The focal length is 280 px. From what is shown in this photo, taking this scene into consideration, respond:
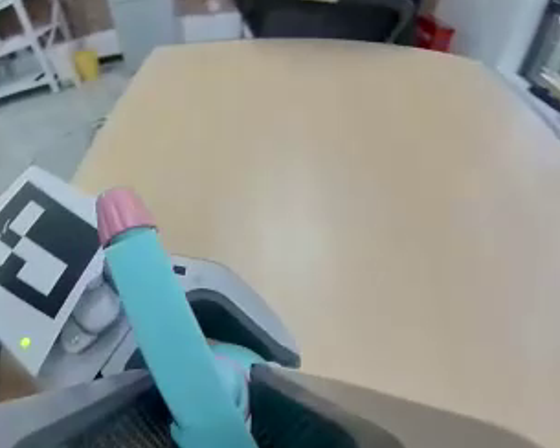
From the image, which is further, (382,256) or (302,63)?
(302,63)

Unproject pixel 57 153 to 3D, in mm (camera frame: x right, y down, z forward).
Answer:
(-1517, -523, 1518)

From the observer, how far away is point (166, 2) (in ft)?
5.746

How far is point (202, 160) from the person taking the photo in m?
0.373

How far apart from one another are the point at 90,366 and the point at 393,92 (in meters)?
0.638

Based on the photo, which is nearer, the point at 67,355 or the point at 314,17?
the point at 67,355

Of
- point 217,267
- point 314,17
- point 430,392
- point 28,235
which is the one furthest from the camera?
point 314,17

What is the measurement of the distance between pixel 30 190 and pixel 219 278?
129 millimetres

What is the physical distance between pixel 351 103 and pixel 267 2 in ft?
1.501

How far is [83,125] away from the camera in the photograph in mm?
1711

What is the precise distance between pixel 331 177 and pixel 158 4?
7.811 ft

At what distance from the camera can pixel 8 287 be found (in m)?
0.085

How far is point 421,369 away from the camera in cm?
24.4

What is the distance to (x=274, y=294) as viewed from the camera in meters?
0.270

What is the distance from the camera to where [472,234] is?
344 mm

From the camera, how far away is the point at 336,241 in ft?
1.033

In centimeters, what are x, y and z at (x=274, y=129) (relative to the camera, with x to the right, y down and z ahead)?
(-0.5, -14.8, 42.9)

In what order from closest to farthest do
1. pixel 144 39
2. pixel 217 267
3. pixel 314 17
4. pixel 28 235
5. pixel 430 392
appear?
pixel 28 235 → pixel 217 267 → pixel 430 392 → pixel 314 17 → pixel 144 39

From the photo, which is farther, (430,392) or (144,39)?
(144,39)

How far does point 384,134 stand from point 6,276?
0.492 meters

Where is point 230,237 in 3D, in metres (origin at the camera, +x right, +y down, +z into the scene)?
(-0.054, 0.015, 0.303)

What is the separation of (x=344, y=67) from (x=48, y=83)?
10.504 feet

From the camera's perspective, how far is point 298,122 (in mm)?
446
